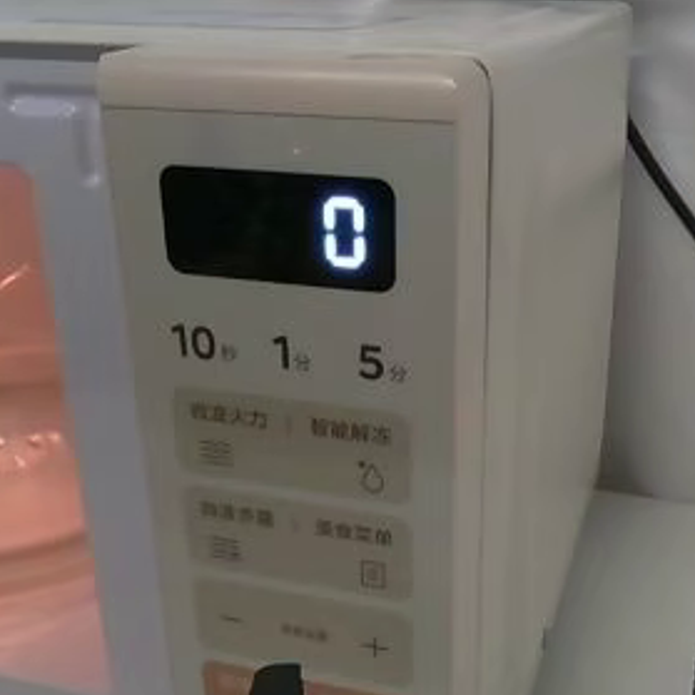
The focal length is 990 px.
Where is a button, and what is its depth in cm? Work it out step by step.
Pixel: (362, 643)
Endpoints: (197, 610), (412, 653)
Apparent size = √((412 − 197)² + (653 − 610)²) = 219 px
True size ≈ 5.8 cm
Distance from the camera = focal length × true size ÷ apparent size = 990 × 5.8 ÷ 219 = 26.2 cm
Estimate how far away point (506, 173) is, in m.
0.212
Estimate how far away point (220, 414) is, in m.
0.227
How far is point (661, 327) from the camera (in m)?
0.505
